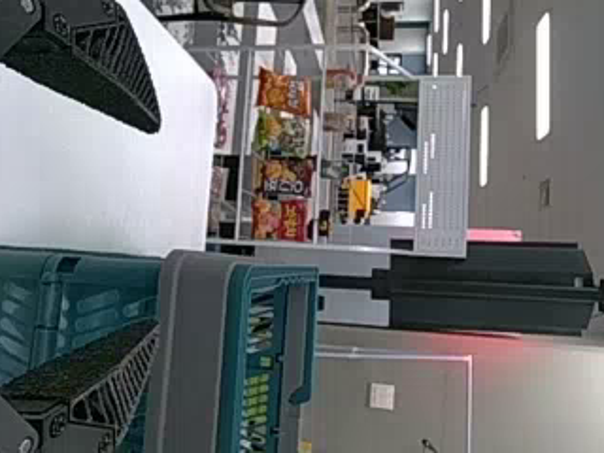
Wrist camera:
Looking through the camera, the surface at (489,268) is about 4.8 feet away.
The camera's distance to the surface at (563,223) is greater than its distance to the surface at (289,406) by 9.4 feet.
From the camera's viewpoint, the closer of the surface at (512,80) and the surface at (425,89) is the surface at (425,89).
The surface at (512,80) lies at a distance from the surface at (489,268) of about 15.0 feet.
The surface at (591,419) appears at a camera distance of 6.4 feet.
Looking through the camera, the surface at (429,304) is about 4.9 feet away.
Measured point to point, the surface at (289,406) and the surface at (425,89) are 4.5 feet apart.
